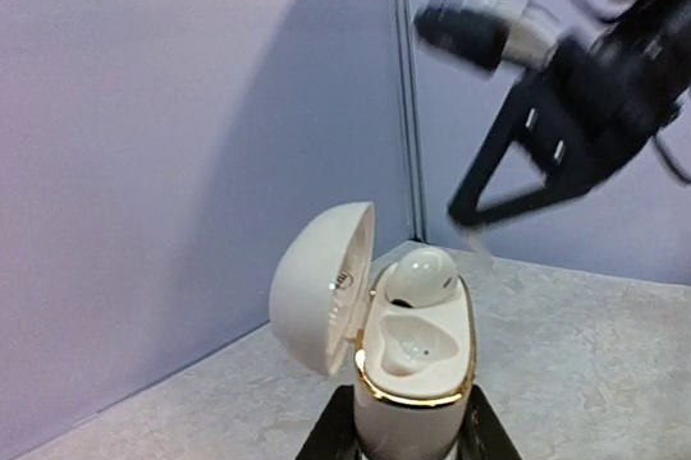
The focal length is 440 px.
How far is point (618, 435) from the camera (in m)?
0.382
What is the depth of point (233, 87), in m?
0.624
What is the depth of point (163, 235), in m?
0.547
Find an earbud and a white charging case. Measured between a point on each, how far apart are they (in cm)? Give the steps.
Earbud: at (422, 281), depth ≈ 7.9 cm
White charging case: at (413, 358), depth ≈ 7.0 cm
Gap across the image ≈ 1.2 cm
Depth gap = 7.9 - 7.0 = 0.9 cm
Total distance = sqrt(gap across the image^2 + depth gap^2) = sqrt(1.2^2 + 0.9^2) = 1.5 cm
